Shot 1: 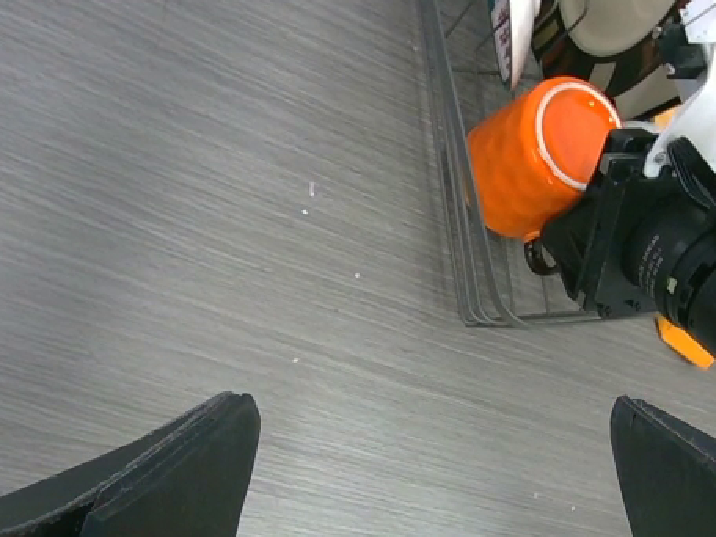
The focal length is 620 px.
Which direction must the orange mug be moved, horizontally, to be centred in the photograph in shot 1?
left
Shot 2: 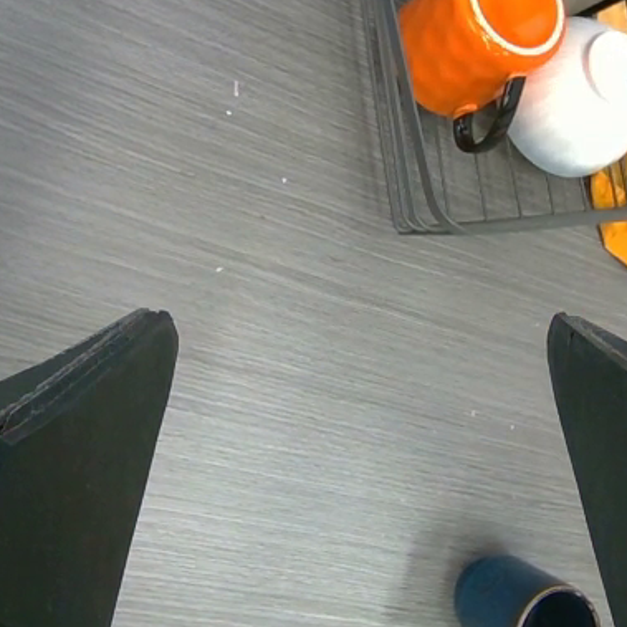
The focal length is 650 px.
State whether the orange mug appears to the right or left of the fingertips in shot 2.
right
